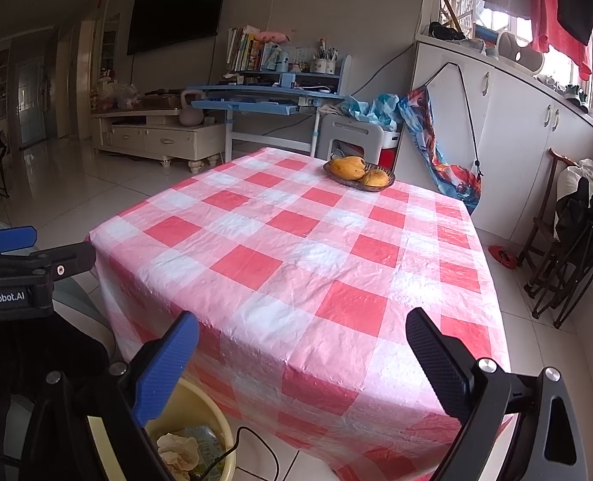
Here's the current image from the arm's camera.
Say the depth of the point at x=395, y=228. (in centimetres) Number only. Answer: 36.3
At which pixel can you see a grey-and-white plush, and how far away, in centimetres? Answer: no grey-and-white plush visible
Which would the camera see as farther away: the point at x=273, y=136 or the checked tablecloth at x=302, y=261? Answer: point at x=273, y=136
